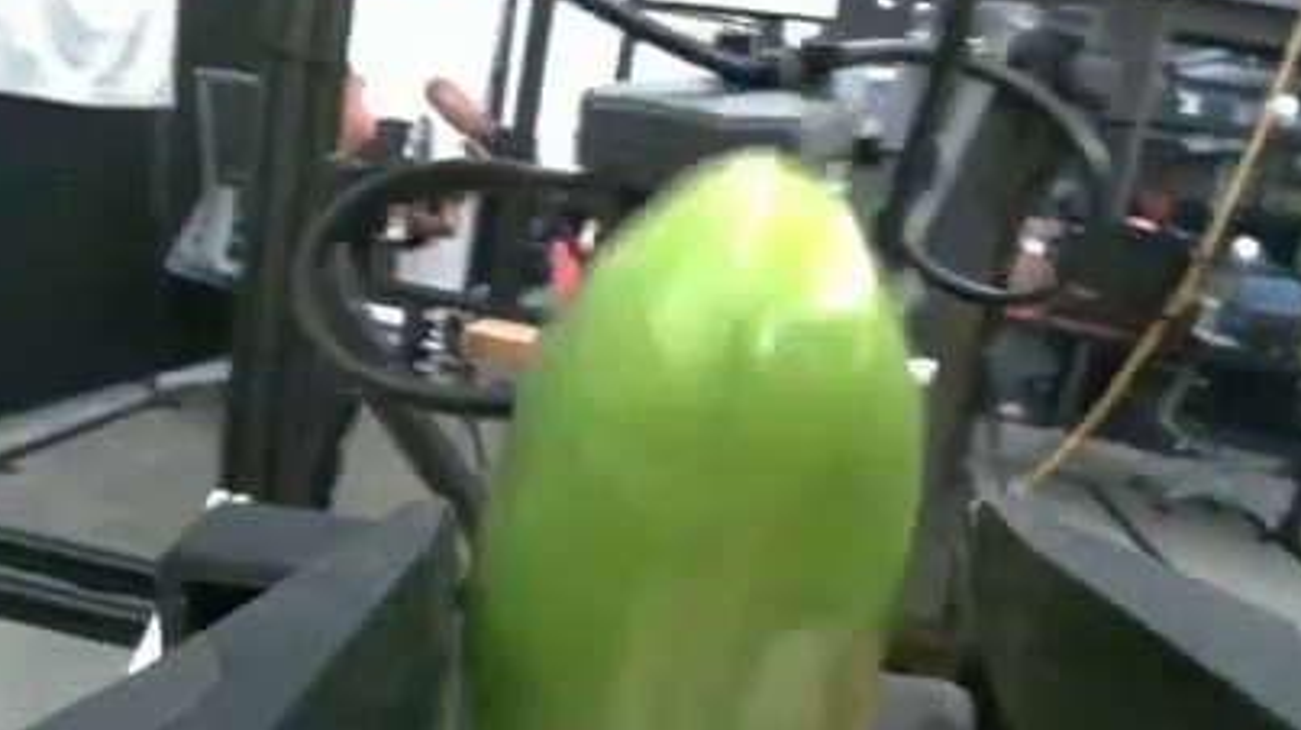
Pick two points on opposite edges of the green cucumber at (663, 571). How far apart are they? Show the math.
True size ≈ 3.8 cm
Endpoints: (478, 535), (887, 616)
Size in pixels = √((887 − 478)² + (616 − 535)²) = 417 px
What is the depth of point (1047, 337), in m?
4.106
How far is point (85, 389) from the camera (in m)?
3.495
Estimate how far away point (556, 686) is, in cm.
9.2
